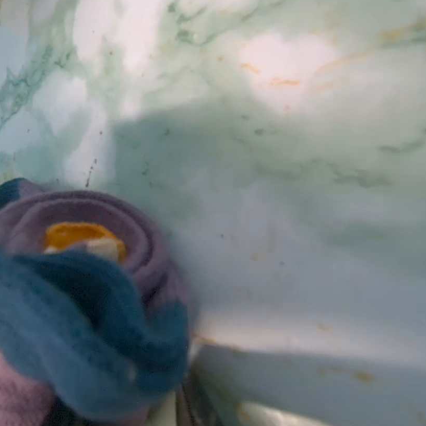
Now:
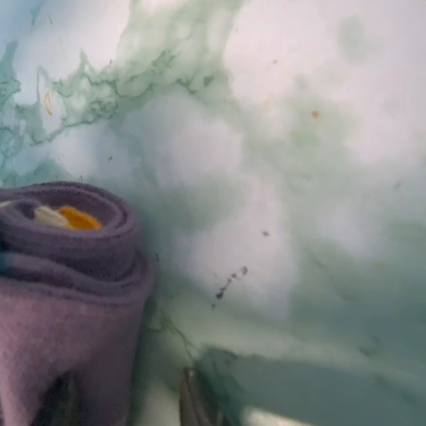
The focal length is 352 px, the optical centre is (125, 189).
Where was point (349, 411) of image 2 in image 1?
[143, 214]
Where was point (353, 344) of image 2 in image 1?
[139, 173]
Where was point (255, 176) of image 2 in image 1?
[92, 102]
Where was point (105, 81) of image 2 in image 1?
[21, 80]
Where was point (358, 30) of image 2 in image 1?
[120, 1]
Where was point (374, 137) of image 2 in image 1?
[132, 54]
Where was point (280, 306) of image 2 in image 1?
[111, 172]
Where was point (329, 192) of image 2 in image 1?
[120, 93]
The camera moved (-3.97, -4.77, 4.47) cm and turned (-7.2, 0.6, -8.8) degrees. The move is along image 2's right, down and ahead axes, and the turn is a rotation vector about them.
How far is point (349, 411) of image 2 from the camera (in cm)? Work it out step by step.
In image 1: (143, 214)
Lens distortion: small, but non-square pixels can throw off triangulation
Estimated depth ≈ 7.0 cm
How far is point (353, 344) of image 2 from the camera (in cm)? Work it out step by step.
In image 1: (139, 173)
Lens distortion: small, but non-square pixels can throw off triangulation
Estimated depth ≈ 7.0 cm
